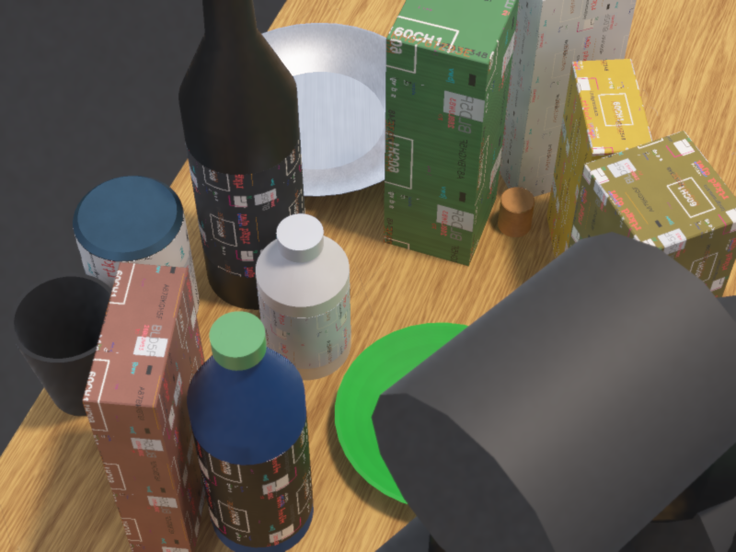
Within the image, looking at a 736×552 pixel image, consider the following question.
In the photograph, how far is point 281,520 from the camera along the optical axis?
0.834 metres

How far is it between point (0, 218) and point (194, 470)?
1.109m

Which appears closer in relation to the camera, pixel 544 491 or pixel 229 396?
pixel 544 491

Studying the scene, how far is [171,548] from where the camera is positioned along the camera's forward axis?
858 mm

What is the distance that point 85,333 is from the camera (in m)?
0.940

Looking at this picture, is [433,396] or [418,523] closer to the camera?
[433,396]

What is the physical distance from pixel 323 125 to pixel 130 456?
40.9 centimetres

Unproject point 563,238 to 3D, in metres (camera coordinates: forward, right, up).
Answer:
(0.973, 0.141, 0.027)

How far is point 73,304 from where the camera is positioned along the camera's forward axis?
919 millimetres

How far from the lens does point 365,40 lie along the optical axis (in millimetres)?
1130

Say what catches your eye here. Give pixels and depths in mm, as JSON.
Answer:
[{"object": "cylinder", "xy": [516, 212], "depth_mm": 1002}]

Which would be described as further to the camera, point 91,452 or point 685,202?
point 91,452

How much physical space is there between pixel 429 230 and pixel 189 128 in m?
0.219

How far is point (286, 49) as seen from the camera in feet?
3.708

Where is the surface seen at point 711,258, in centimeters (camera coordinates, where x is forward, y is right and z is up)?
(79.5, 20.3, 1.1)

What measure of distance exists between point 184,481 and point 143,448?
0.068m

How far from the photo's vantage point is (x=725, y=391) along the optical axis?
19.55 inches

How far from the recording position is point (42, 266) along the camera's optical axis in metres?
1.810
